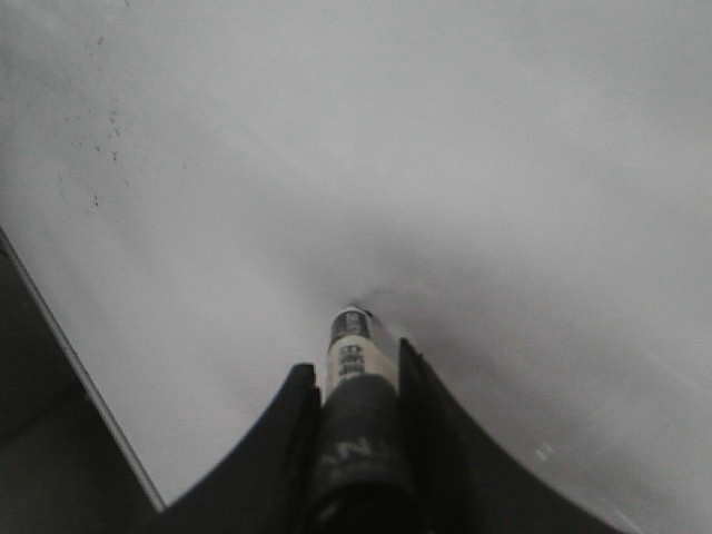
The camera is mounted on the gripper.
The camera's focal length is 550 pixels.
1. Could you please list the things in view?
A marker, a dark gripper and a flat board-like surface.
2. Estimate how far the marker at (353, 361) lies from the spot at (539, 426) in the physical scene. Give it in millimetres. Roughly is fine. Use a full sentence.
The spot at (539, 426) and the marker at (353, 361) are 89mm apart.
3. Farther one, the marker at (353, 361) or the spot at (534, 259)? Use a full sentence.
Out of the marker at (353, 361) and the spot at (534, 259), the one further from the camera is the spot at (534, 259).
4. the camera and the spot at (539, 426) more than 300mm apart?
No
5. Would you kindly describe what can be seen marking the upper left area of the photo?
There are a few small, scattered dark specks there.
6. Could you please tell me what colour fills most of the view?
Most of the view is a pale greyish white.
